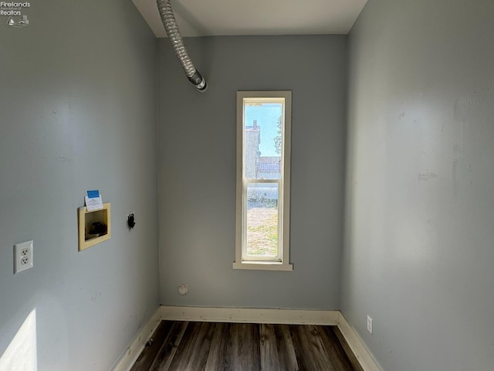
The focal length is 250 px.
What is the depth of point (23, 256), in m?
1.01
